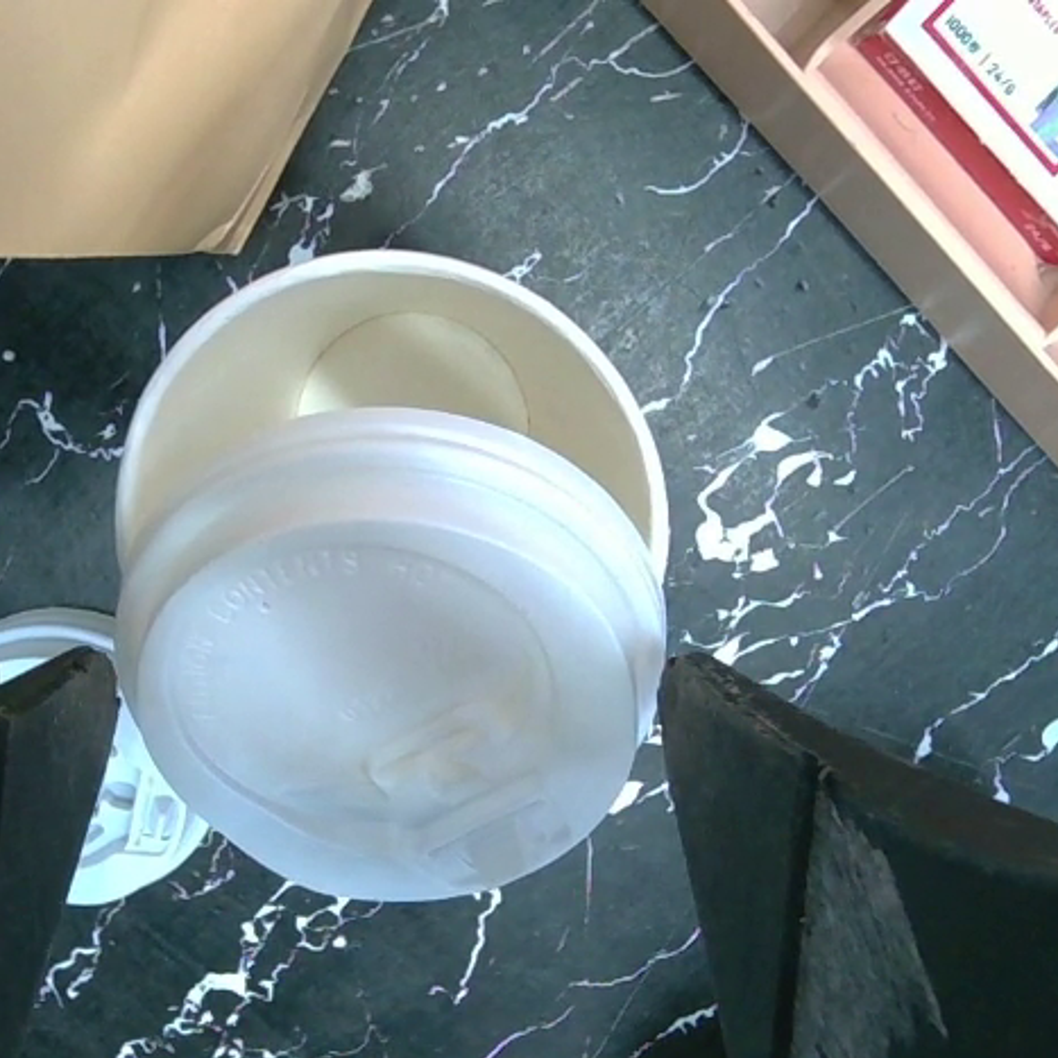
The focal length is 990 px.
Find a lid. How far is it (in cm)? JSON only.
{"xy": [393, 606], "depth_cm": 14.1}
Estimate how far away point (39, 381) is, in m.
0.259
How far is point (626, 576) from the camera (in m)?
0.137
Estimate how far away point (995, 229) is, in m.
0.219
